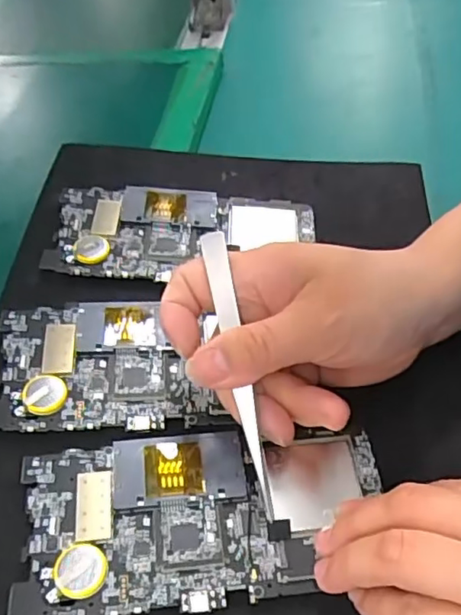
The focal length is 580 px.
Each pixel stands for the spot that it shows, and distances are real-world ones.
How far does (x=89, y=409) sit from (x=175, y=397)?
0.133 feet

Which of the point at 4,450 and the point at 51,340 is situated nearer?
the point at 4,450

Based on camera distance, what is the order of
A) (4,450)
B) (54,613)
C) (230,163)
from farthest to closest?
1. (230,163)
2. (4,450)
3. (54,613)

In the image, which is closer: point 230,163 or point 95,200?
point 95,200

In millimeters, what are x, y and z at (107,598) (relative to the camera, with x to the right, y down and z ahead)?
(-48, 113, 220)

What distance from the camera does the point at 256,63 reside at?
53.9 cm

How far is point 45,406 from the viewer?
26.9 centimetres

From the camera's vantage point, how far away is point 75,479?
0.25 meters

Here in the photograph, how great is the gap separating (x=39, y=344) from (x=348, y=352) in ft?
0.51

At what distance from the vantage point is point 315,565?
0.23 meters

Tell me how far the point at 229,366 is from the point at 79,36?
131.3 centimetres

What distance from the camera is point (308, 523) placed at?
24.2cm

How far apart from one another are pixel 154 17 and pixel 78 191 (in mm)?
1104

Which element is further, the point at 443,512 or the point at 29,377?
the point at 29,377

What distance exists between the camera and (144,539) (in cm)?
23.6

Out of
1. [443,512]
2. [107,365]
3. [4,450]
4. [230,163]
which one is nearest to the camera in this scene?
[443,512]

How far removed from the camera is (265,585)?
226mm

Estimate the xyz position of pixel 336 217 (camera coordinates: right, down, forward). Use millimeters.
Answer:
(70, -59, 389)

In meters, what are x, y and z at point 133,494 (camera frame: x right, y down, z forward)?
(-0.042, 0.080, 0.246)

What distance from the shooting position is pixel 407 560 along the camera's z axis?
0.18 metres

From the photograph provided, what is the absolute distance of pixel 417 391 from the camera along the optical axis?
30.0 cm

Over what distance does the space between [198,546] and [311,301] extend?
11.2 cm

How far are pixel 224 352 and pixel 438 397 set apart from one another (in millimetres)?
129
